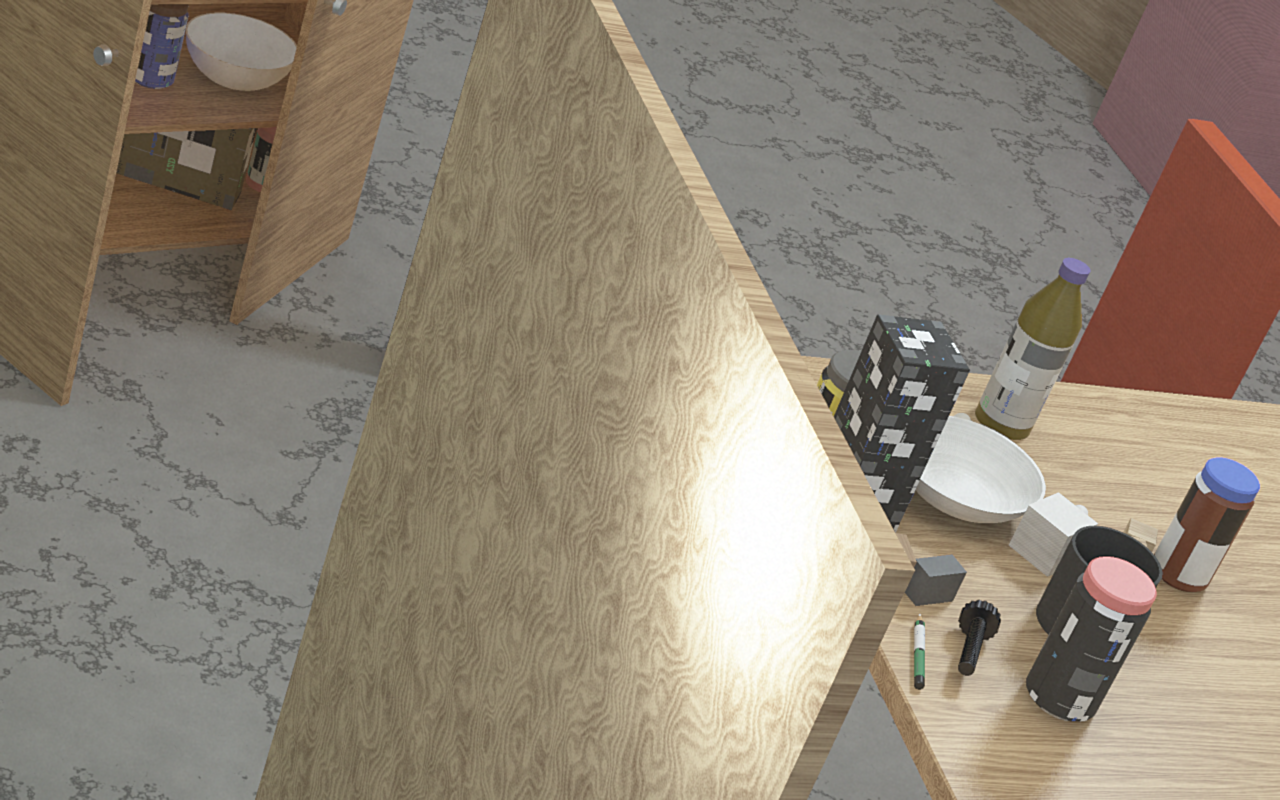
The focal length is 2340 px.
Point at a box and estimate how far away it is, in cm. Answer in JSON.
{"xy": [900, 405], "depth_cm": 217.3}
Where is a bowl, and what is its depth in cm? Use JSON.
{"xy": [979, 475], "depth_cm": 239.9}
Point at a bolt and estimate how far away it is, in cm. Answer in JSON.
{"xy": [976, 630], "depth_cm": 214.1}
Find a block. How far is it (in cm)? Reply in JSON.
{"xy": [935, 580], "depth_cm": 217.8}
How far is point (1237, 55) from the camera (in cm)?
483.7
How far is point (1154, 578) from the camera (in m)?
2.204
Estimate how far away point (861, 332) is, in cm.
421.6
